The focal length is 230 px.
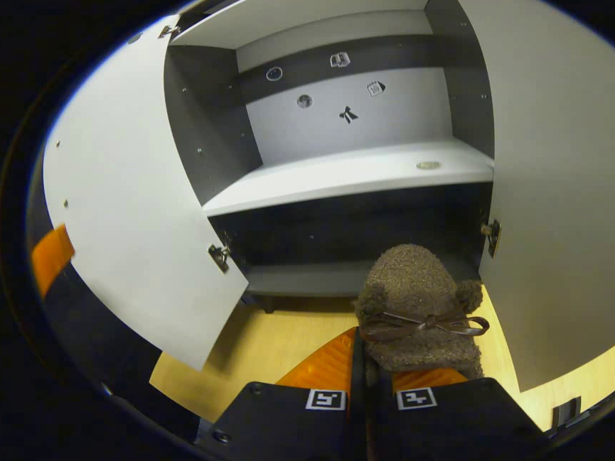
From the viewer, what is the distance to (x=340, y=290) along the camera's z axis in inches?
14.75

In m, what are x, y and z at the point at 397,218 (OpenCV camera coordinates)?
(0.215, -0.033, 0.513)

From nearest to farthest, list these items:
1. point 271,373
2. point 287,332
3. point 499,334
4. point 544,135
point 544,135 < point 499,334 < point 271,373 < point 287,332

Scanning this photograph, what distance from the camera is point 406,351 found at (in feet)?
0.30

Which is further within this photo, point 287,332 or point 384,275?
point 287,332

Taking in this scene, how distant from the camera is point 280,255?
521 mm

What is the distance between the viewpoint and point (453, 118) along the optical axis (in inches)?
14.78

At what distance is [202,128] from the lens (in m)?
0.39

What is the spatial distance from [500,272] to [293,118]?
57.4 cm

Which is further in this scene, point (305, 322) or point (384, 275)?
point (305, 322)

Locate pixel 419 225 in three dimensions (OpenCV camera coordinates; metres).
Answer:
(0.249, -0.013, 0.463)

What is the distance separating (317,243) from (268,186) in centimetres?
20.0

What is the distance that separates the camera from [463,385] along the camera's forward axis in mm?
50

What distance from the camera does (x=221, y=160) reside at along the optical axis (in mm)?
454

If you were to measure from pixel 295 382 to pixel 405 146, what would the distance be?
18.82 inches

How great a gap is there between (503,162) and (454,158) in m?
0.11

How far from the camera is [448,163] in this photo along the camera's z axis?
0.864 ft
